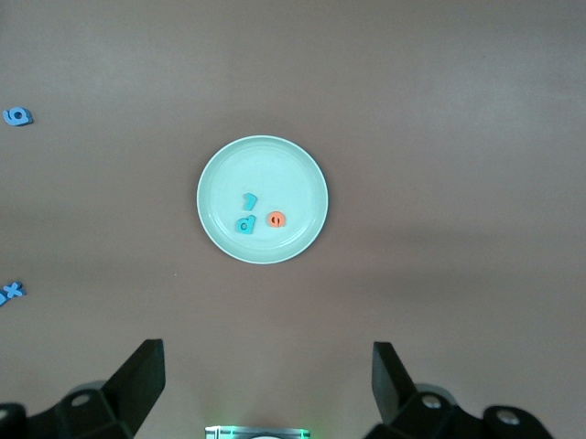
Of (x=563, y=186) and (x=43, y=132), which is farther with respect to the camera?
(x=563, y=186)

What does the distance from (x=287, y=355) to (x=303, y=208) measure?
0.878 ft

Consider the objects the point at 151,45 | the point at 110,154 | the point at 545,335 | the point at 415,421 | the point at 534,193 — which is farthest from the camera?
the point at 545,335

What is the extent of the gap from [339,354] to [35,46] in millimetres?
675

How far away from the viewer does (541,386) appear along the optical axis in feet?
2.16

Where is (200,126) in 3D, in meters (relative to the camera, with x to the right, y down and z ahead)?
(-0.144, -0.142, 0.533)

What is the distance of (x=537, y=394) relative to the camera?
2.172ft

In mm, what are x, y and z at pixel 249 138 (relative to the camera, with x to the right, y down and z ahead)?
(-66, -119, 512)

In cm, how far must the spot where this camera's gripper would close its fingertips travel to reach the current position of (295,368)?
51.3

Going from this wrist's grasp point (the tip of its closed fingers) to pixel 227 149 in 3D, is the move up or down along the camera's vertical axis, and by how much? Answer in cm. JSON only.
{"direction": "up", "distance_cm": 16.5}

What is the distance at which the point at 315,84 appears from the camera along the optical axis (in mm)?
524

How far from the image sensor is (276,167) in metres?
0.54

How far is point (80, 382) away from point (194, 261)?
1.039 ft

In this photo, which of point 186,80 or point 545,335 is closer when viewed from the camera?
point 186,80

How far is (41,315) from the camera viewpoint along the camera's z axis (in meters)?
0.60

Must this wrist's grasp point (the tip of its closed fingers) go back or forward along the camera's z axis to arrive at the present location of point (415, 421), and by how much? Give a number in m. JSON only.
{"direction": "back", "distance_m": 0.068}

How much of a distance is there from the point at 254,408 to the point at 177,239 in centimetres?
34.7

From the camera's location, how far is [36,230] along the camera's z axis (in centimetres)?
56.1

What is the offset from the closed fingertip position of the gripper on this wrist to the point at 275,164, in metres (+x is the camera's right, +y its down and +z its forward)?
(-0.020, -0.147, 0.379)

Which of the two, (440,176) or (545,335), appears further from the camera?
(545,335)

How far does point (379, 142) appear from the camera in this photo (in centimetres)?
54.7

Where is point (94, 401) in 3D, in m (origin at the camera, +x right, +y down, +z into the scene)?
(-0.061, 0.054, 0.106)

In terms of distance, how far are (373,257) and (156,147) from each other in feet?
1.27

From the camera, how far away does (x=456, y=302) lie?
0.61 metres

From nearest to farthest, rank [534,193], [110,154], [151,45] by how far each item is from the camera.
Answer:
[151,45] < [110,154] < [534,193]

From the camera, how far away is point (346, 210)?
57.0cm

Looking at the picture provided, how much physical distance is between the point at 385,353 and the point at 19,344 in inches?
28.14
